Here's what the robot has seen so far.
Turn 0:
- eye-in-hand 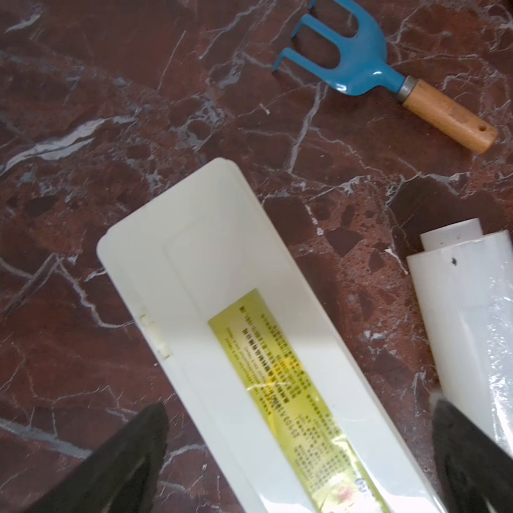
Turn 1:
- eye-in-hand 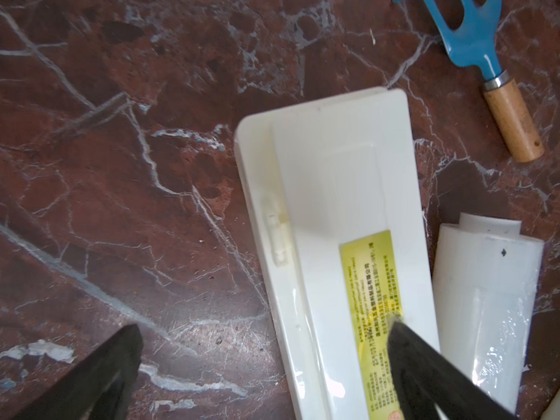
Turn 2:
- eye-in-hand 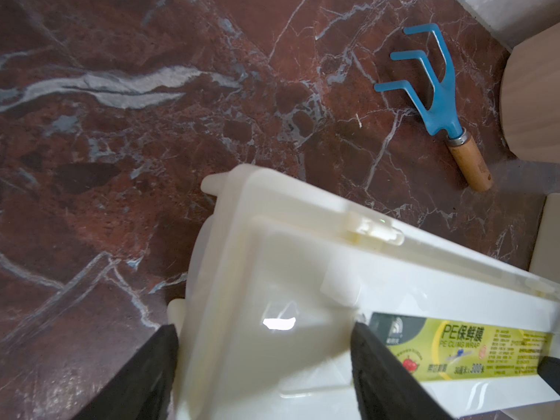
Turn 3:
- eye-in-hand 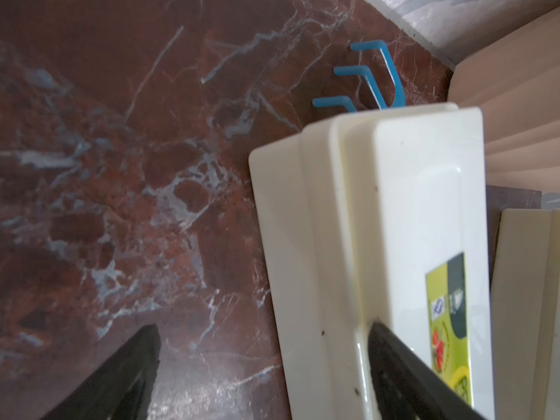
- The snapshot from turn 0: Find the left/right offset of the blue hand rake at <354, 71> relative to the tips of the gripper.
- Right 4.8 cm.
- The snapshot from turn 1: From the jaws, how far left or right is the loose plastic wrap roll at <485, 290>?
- Right 17.5 cm.
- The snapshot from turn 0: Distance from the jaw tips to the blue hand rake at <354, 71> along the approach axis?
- 21.5 cm.
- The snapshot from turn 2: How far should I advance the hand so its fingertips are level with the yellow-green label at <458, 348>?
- 2.3 cm.
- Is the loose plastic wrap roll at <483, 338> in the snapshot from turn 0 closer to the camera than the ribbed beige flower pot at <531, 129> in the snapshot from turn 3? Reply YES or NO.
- YES.
